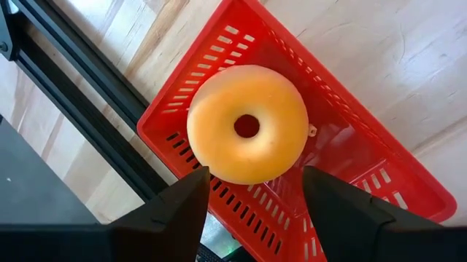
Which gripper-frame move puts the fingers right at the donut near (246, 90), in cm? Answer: The move is 0.3 centimeters left, 3.1 centimeters up and 4.7 centimeters forward.
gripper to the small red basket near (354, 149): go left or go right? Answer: Easy: right.
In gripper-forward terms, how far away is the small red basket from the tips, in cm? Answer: Close to 6.0 centimeters.
